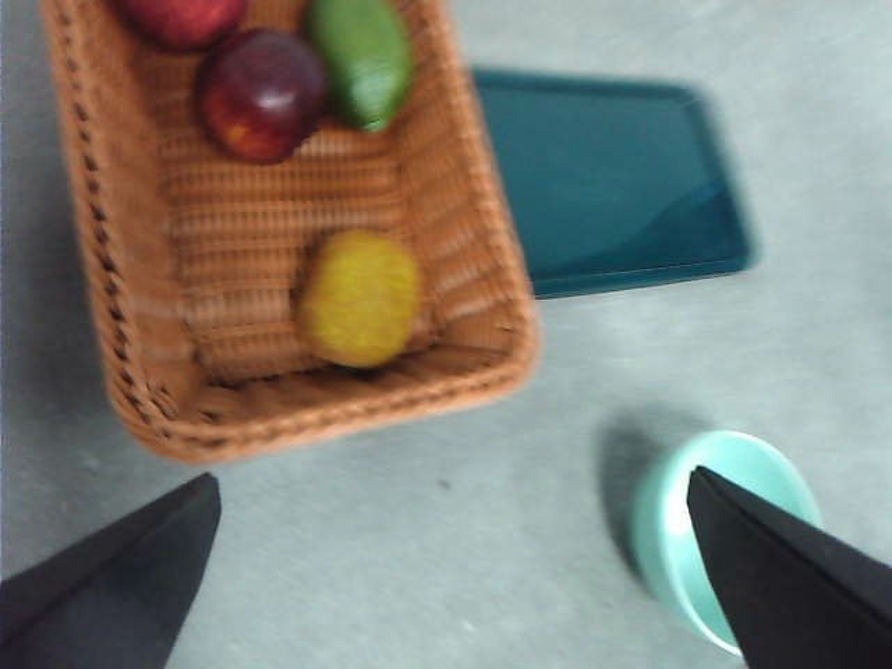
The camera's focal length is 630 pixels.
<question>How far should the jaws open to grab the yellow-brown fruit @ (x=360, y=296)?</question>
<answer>About 6.1 cm</answer>
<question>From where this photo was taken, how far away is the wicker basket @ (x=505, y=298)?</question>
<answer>About 32.9 cm</answer>
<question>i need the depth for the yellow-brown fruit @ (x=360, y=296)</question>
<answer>About 29.9 cm</answer>
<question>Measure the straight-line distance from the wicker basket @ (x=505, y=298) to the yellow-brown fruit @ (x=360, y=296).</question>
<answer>About 7.7 cm</answer>
